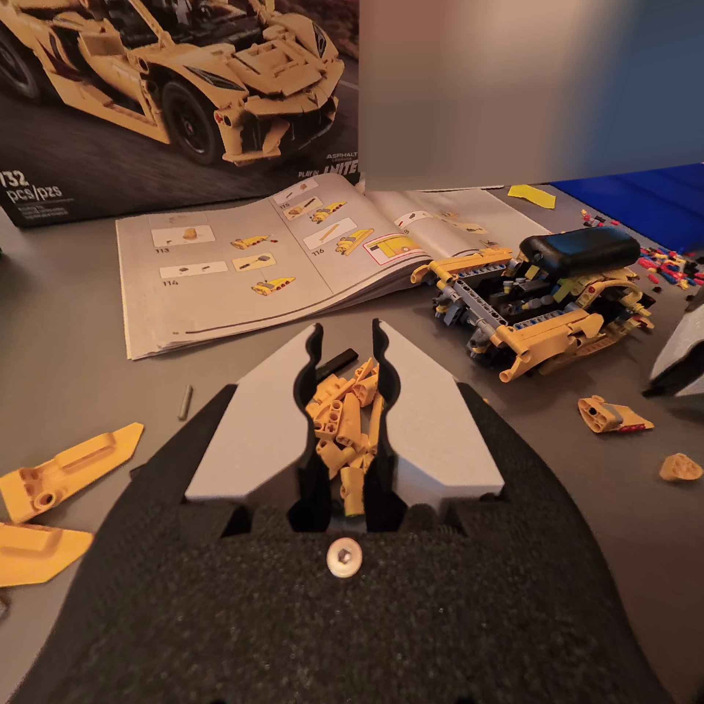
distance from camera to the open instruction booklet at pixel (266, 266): 278 mm
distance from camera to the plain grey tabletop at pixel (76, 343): 202 mm
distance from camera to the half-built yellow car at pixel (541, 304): 242 mm
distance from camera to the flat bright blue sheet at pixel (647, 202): 454 mm
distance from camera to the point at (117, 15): 222 mm
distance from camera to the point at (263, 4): 262 mm
